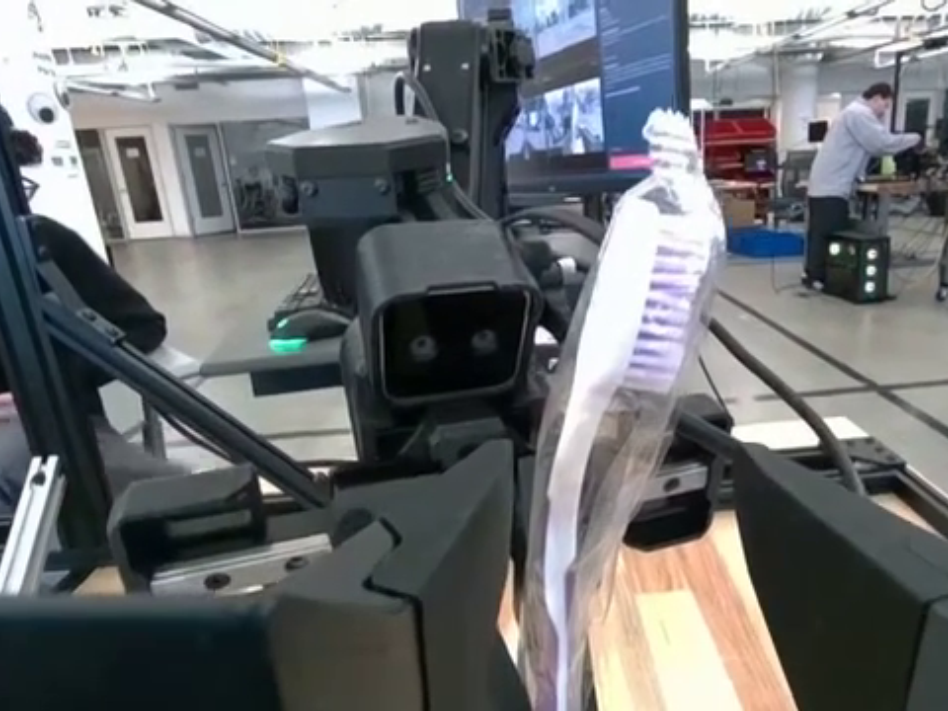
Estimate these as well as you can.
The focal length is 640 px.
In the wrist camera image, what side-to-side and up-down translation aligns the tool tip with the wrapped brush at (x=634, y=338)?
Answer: right 0.0 in, then up 0.9 in
